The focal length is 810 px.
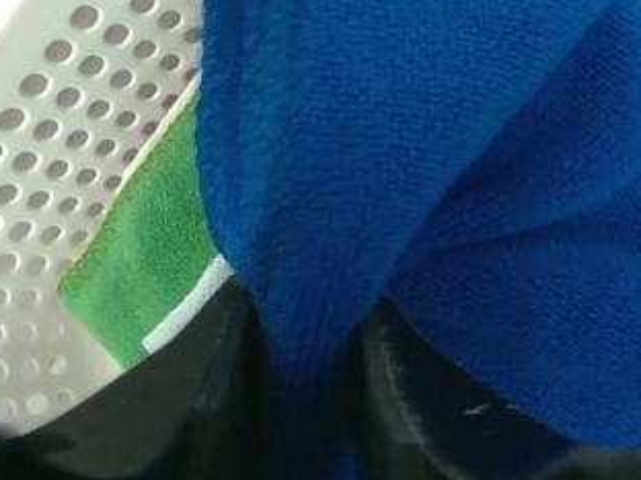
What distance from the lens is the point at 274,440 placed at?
0.123 m

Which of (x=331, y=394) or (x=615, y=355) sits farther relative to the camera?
(x=615, y=355)

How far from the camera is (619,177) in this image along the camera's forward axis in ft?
0.493

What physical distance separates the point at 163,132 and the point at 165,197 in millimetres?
19

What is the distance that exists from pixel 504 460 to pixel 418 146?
0.220 feet

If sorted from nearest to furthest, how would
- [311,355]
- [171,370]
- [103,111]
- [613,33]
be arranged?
[171,370] → [311,355] → [613,33] → [103,111]

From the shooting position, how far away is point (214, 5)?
0.153 meters

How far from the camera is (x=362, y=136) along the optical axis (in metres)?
0.125

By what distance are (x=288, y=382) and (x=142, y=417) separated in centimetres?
4.1

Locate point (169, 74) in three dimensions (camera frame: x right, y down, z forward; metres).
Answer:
(-0.045, -0.049, 0.233)

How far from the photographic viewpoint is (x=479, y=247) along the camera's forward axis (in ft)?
0.497

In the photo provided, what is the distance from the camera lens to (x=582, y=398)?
0.145 metres

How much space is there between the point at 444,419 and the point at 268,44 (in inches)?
2.86

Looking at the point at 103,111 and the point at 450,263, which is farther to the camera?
the point at 103,111

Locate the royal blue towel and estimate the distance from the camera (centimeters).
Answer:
(512, 150), 14.6 centimeters

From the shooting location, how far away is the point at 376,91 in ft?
0.413

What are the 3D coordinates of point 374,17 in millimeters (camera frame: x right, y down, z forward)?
(9, -36, 128)

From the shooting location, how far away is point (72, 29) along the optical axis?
20.6cm
